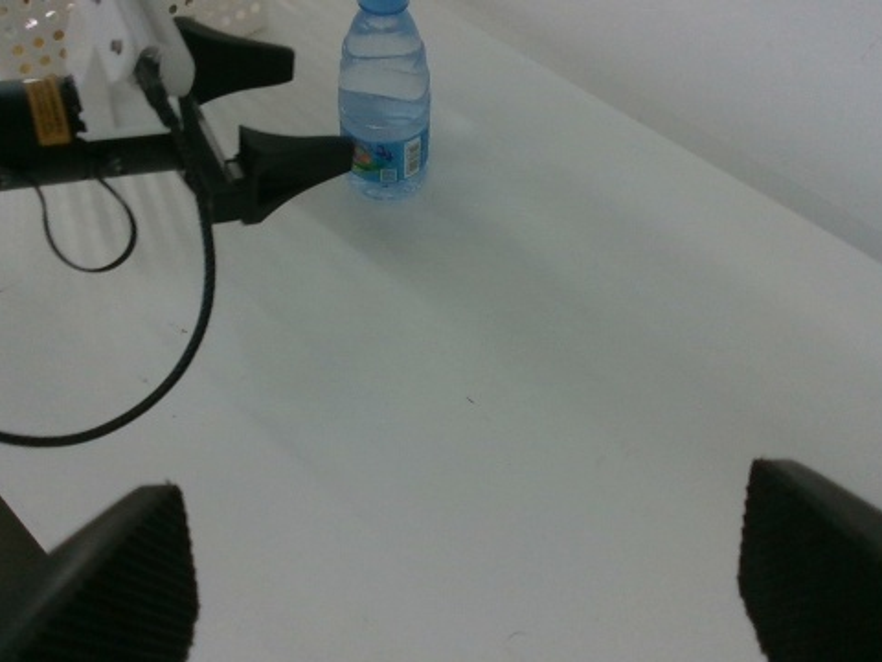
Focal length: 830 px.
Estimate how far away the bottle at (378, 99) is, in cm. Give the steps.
True span ≈ 6.2 cm
Endpoints: (339, 99), (430, 99)
Apparent span = 430 - 339 = 91 px
Distance = focal length × true span / apparent span = 830 × 6.2 / 91 = 56.5 cm
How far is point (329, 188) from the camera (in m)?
0.615
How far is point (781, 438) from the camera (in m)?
0.520
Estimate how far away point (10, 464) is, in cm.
47.9
